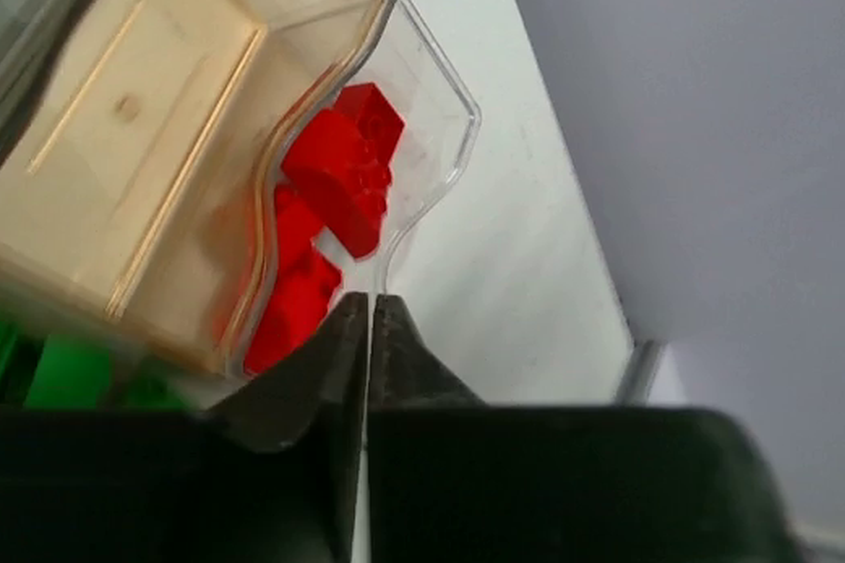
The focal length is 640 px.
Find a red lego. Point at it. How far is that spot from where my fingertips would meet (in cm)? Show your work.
Where the fingertips would meet: at (371, 308), depth ≈ 14.9 cm
Red lego: at (333, 166), depth ≈ 24.2 cm
Forward = object depth - fingertip depth = 24.2 - 14.9 = 9.3 cm
Right of the fingertips ≈ -1.8 cm
Down from the fingertips ≈ -4.3 cm
Straight-line distance = sqrt(forward^2 + right^2 + down^2) = sqrt(9.3^2 + (-1.8)^2 + (-4.3)^2) = 10.4 cm
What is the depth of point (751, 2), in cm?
43.4
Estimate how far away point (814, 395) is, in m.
0.611
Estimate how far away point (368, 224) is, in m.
0.258
